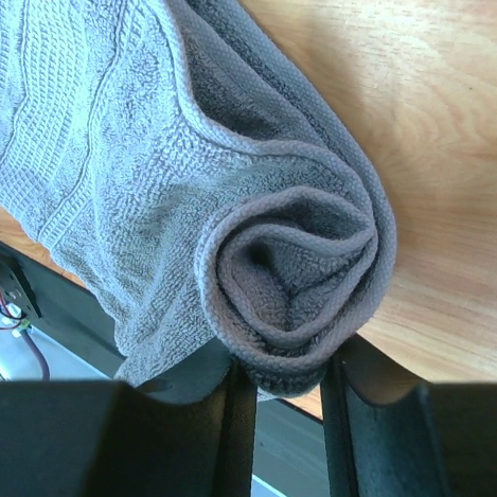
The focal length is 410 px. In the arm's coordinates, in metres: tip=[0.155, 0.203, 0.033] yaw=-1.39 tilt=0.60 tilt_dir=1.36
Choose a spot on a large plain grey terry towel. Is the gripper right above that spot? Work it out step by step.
Large plain grey terry towel: at (153, 142)
Going straight down, the gripper lands at: (319, 275)
Error right in the picture ≈ -0.059 m
Error up in the picture ≈ 0.050 m
Picture right, in the arm's axes = (cos(yaw), sin(yaw)) = (cos(-1.39), sin(-1.39)) = (0.180, -0.984)
Picture up, in the arm's axes = (-sin(yaw), cos(yaw)) = (0.984, 0.180)
Move = error right × picture right + error up × picture up = -0.059 × (0.180, -0.984) + 0.050 × (0.984, 0.180) = (0.039, 0.067) m
Target = tip + move = (0.155, 0.203) + (0.039, 0.067) = (0.194, 0.270) m
Distance to move = √(0.039² + 0.067²) = 0.078 m
Lined up (within 0.02 m)? 0.078 ≥ 0.02, so no
